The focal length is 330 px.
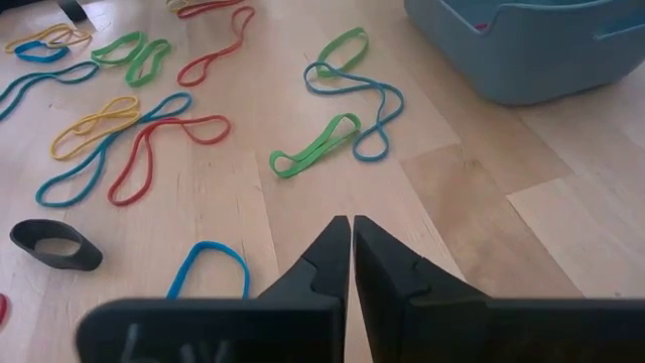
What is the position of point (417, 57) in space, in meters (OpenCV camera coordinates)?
(0.084, -0.108, 0.283)

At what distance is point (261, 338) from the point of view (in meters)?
0.03

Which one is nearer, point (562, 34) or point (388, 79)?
point (562, 34)

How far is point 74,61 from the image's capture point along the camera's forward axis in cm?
36.1

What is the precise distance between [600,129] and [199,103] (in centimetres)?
30.0

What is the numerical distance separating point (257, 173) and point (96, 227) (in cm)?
11.3

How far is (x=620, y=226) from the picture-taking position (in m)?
0.17

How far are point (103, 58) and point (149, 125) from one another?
15.5cm

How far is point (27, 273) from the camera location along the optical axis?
201mm

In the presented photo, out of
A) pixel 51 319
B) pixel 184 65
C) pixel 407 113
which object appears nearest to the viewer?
pixel 51 319

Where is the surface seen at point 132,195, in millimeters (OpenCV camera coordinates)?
(-133, 9, 229)

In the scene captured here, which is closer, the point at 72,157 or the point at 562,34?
the point at 562,34

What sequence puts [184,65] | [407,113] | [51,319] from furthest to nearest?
[184,65]
[407,113]
[51,319]

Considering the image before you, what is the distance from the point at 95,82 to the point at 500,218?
38.2 centimetres

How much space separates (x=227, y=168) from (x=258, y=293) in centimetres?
9.6

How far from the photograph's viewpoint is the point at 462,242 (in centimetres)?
17.7

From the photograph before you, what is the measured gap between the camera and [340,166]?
0.723 feet

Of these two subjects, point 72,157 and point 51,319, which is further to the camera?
point 72,157

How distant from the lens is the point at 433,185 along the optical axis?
0.664 ft

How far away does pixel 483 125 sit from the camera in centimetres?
22.6

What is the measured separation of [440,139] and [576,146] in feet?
0.27

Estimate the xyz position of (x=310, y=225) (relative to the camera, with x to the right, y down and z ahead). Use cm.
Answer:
(-0.6, 2.6, 19.6)

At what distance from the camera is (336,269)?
0.07 m
